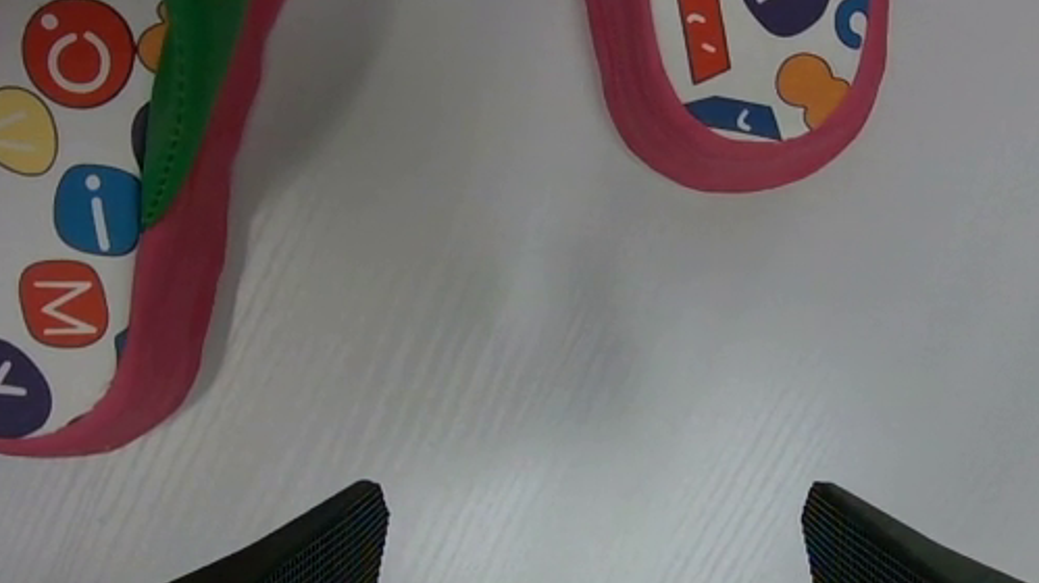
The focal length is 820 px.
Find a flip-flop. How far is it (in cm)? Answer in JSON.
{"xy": [738, 15], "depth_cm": 21.2}
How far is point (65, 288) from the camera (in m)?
0.20
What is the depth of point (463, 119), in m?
0.24
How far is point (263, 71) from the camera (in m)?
0.23
